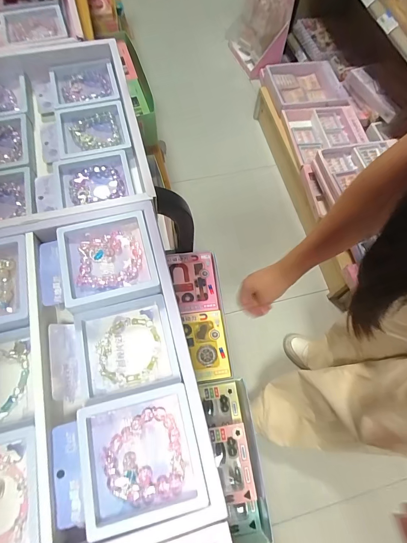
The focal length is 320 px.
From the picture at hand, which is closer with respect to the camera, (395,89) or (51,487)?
(51,487)

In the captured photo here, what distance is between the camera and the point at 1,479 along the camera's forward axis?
9.85 inches

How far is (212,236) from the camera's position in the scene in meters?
1.39

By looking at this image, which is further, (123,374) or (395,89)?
(395,89)

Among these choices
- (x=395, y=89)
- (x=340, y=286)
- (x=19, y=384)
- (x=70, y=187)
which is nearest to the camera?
(x=19, y=384)

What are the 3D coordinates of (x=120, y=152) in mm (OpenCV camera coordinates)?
(-104, -149, 402)

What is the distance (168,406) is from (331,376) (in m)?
0.54

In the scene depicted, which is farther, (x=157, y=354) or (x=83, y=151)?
(x=83, y=151)

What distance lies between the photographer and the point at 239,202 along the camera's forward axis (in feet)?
4.45

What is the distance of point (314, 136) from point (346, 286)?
570mm

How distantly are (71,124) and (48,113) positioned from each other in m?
0.04

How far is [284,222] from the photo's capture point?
146.0cm

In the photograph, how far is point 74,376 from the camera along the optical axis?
299 millimetres

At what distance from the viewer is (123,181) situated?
398mm

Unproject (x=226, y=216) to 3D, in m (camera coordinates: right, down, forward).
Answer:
(0.097, -0.232, 1.366)

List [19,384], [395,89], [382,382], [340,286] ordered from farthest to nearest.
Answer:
[395,89] > [340,286] > [382,382] > [19,384]

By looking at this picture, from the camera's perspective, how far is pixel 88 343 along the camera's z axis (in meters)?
0.32

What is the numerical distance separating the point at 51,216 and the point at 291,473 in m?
0.95

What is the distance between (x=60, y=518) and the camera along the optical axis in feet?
0.78

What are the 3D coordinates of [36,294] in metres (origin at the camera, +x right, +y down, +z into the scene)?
(-0.162, 0.023, 0.310)

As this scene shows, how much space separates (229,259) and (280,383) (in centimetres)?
71.2

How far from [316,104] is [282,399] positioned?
3.488 feet

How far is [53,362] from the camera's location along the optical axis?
0.29 metres
